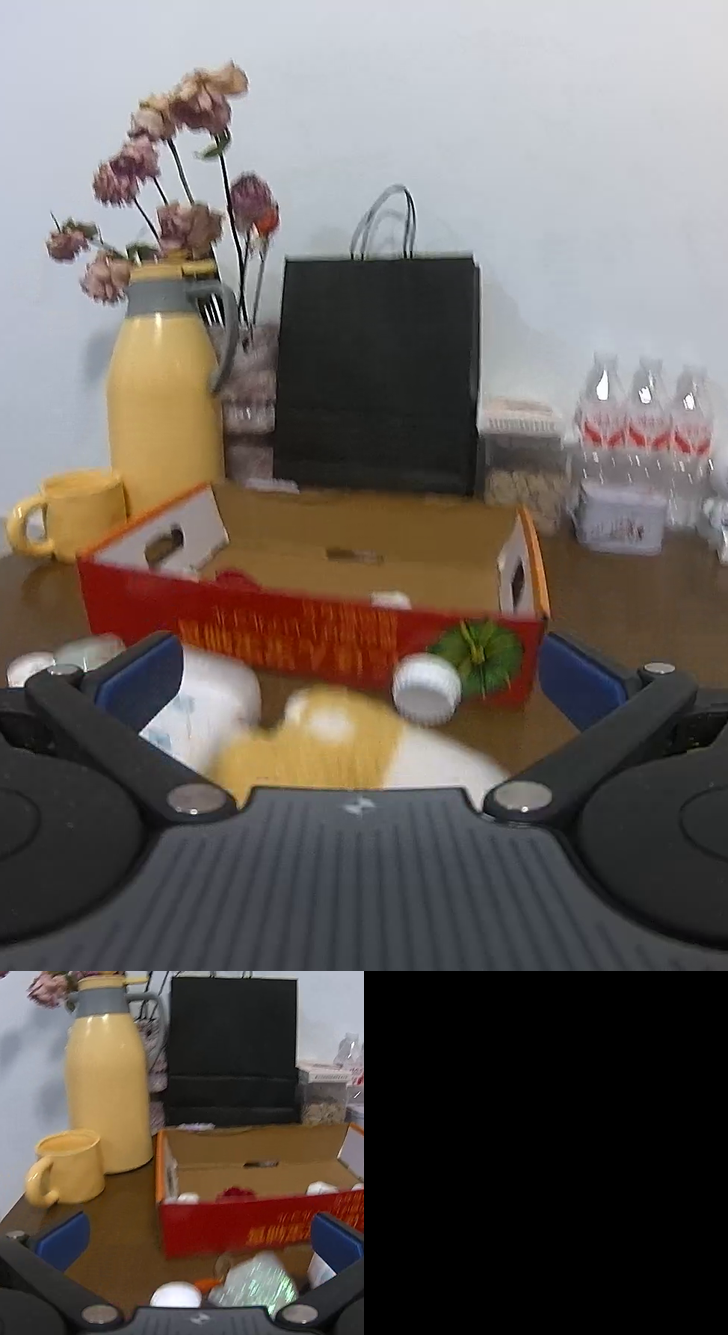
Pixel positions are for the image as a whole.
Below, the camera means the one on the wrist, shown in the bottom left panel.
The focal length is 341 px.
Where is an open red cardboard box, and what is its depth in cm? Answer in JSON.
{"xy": [273, 1220], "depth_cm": 33.2}
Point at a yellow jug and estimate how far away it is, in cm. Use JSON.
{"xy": [106, 1082], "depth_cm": 49.5}
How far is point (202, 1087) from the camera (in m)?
0.672
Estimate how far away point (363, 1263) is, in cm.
7.7
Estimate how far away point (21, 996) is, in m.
0.700
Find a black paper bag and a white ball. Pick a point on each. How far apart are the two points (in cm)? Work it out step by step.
Black paper bag: at (233, 1050), depth ~ 65.0 cm
White ball: at (175, 1295), depth ~ 26.9 cm
Gap across the image ~ 31.2 cm
Depth gap = 65.0 - 26.9 = 38.1 cm
Distance = sqrt(gap across the image**2 + depth gap**2) = sqrt(31.2**2 + 38.1**2) = 49.2 cm
